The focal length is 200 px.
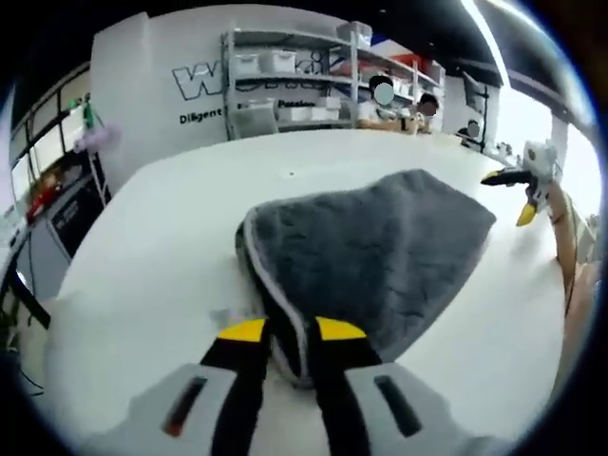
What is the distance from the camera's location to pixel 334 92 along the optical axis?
97.32 inches

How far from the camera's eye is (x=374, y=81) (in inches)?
50.08

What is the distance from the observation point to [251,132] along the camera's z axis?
1363 millimetres

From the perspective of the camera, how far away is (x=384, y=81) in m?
1.25

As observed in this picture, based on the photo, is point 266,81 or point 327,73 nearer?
point 266,81

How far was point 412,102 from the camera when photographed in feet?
9.70

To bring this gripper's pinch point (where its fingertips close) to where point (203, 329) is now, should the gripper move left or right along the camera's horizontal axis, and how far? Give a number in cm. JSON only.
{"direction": "left", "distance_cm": 7.9}

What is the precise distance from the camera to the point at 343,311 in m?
0.13

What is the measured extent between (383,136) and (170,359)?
1.11 metres

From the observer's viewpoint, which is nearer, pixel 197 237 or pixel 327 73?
pixel 197 237

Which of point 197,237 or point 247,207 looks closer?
point 197,237

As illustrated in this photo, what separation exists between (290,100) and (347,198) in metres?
2.72

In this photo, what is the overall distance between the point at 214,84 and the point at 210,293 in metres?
2.51

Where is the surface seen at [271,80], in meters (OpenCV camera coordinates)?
(-0.362, -1.900, 2.037)

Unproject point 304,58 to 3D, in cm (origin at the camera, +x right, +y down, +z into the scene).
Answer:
(7.1, -238.9, 205.9)

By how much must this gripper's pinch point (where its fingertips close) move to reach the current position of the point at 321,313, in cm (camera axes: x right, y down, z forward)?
(1.8, 0.8, 0.5)

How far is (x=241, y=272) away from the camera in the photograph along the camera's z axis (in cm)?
19.5

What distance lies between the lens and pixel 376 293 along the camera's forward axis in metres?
0.13

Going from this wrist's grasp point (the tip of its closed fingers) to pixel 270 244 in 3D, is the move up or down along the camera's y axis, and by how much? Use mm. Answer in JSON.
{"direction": "up", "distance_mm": 37}

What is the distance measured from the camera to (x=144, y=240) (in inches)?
9.41

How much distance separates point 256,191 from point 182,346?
27.7 centimetres

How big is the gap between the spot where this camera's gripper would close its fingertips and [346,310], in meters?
0.04

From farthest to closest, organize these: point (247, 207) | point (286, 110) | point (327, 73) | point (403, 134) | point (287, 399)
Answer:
point (327, 73) > point (286, 110) > point (403, 134) > point (247, 207) > point (287, 399)

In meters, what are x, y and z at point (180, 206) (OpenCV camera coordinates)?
(-0.219, -0.040, 0.319)

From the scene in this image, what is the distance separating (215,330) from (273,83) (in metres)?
2.76

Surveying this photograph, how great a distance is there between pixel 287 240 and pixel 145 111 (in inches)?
97.30

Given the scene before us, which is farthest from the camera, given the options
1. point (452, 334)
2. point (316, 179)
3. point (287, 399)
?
point (316, 179)
